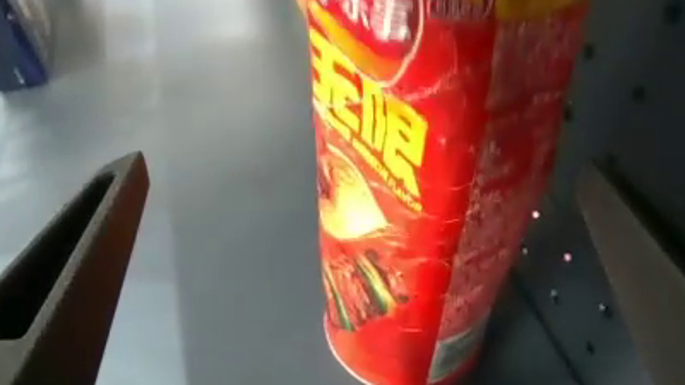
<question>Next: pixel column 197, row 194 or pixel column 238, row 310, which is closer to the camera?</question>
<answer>pixel column 238, row 310</answer>
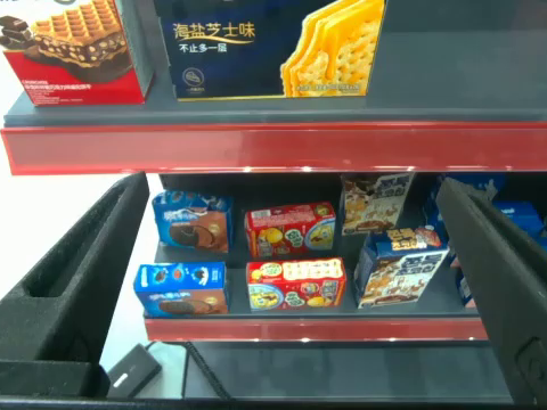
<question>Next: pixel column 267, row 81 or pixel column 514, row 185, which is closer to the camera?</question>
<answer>pixel column 267, row 81</answer>
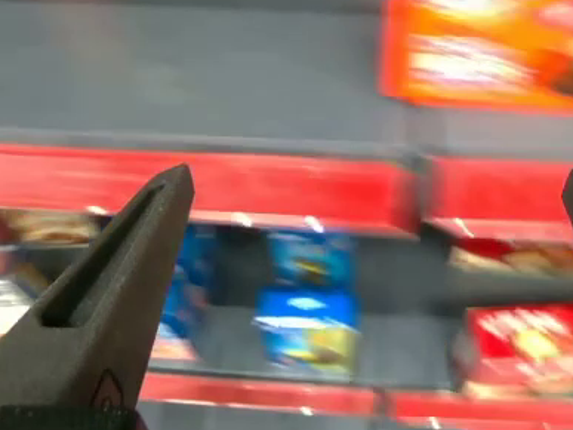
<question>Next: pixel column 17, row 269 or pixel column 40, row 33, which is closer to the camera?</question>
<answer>pixel column 40, row 33</answer>
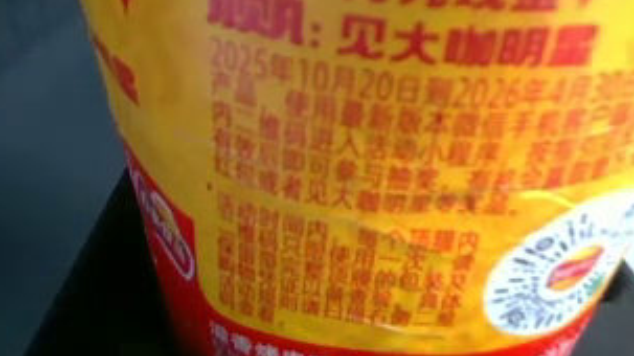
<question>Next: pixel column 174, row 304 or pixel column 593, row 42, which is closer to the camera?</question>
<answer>pixel column 593, row 42</answer>
